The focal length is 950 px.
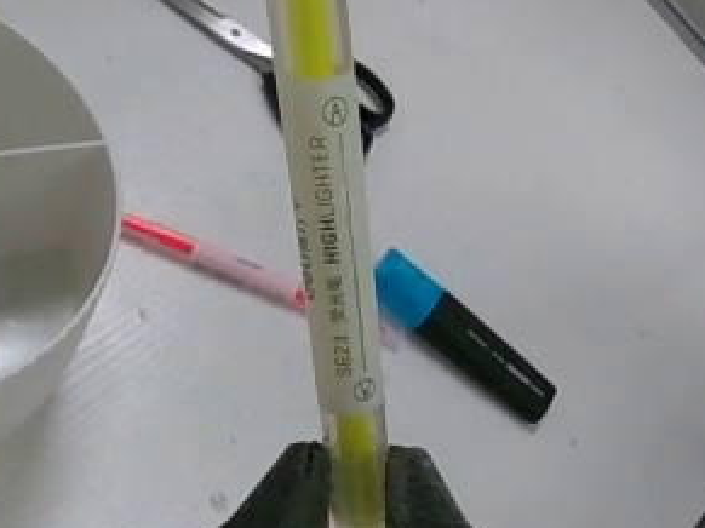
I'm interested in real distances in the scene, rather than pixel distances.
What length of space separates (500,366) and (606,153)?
19.0 cm

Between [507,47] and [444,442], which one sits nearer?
[444,442]

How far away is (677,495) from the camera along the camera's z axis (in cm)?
45.9

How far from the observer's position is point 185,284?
40.5cm

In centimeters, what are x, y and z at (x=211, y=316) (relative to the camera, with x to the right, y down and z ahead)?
(-5.9, 2.2, 40.2)

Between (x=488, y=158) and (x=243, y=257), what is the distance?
0.536ft

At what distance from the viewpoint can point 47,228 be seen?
33.4cm

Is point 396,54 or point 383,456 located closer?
point 383,456

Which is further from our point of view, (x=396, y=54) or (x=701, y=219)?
(x=701, y=219)

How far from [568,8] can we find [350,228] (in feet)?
1.710

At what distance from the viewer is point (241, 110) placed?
463 mm

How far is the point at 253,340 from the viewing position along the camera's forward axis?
0.405 metres

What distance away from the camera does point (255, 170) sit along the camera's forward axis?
1.475 feet

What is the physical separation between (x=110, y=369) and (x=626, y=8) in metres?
0.443

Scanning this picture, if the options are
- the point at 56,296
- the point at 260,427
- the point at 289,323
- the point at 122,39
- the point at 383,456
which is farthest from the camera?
the point at 122,39

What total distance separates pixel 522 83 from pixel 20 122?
320mm

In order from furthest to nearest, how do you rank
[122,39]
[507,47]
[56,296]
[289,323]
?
[507,47] > [122,39] > [289,323] > [56,296]

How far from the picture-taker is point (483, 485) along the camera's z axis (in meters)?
0.415

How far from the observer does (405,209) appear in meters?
0.476

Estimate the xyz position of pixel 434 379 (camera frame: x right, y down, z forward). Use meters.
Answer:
(0.038, 0.053, 0.433)

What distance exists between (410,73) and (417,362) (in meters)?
0.173

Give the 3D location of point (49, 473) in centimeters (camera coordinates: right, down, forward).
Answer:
(-11.0, 7.6, 34.3)

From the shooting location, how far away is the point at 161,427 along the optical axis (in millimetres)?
369
